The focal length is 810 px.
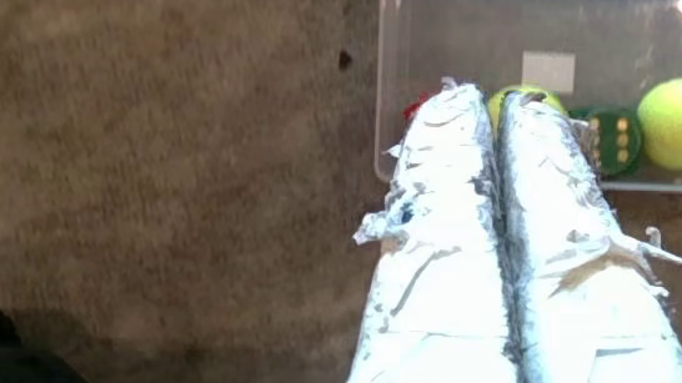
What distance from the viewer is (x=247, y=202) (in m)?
0.640

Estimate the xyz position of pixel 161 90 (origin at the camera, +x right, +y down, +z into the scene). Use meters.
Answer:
(-0.139, -0.079, 0.651)

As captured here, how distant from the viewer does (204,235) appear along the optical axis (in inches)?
25.30

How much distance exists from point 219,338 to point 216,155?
142mm

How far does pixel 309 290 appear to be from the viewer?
63.1 centimetres

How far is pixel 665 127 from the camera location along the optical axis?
1.810 ft

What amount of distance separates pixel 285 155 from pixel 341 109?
57 millimetres

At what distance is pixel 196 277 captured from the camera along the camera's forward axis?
0.642 meters

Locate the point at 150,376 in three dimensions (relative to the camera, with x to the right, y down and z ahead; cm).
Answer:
(-14.5, 14.3, 64.3)

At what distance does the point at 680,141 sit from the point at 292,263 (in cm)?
30.3

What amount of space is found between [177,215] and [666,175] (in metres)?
0.373

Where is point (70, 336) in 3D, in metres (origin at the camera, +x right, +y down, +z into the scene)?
(-0.207, 0.112, 0.651)

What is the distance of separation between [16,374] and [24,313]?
0.831ft

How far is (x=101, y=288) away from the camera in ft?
2.132

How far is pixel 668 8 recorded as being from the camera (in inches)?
23.85

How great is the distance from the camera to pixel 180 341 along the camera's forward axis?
641 millimetres

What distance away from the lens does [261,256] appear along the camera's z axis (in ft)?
2.089

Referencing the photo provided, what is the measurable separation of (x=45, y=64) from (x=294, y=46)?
198mm
